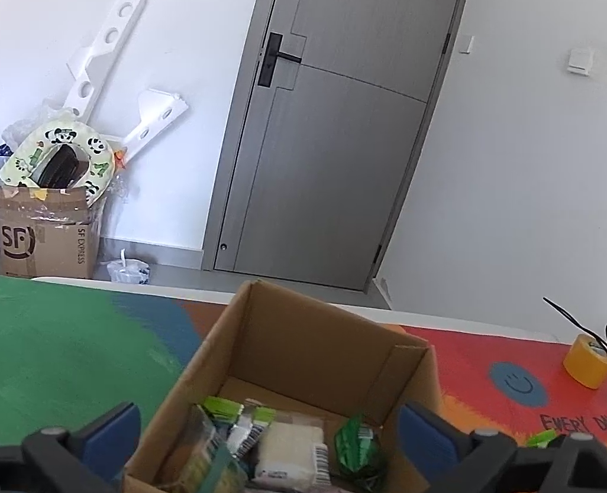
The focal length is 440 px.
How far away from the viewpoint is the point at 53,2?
138.6cm

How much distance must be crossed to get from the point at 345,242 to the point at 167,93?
1.087m

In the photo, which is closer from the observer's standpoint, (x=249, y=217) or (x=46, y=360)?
(x=46, y=360)

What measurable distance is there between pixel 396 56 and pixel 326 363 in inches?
70.29

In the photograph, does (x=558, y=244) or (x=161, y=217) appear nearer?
(x=558, y=244)

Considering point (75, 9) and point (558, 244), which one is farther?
point (75, 9)

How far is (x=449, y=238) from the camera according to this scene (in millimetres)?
1686

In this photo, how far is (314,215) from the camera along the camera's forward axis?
6.770ft

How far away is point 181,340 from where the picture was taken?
1.365ft

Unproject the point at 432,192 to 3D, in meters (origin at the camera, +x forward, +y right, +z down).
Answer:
(1.856, 0.558, -0.243)

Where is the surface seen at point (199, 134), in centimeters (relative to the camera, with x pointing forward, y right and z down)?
(178.6, -43.1, -48.0)

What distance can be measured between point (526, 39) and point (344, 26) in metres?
0.755

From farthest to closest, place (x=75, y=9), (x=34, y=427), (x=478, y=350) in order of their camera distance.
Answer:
(x=75, y=9)
(x=478, y=350)
(x=34, y=427)

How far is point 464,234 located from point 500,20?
0.900 m

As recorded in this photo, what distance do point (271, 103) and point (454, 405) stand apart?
5.238 feet

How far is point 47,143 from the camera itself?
1.316 m

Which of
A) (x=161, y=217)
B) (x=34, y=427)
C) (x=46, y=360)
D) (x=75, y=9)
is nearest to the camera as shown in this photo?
(x=34, y=427)

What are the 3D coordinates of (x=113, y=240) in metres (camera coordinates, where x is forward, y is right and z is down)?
(1.896, -0.865, -0.045)

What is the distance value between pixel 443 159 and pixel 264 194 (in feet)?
2.631

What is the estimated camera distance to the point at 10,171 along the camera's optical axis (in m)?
1.319

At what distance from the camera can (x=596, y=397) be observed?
53.1 cm

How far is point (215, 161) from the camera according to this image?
1.850 meters

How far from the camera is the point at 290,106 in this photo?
182.2cm
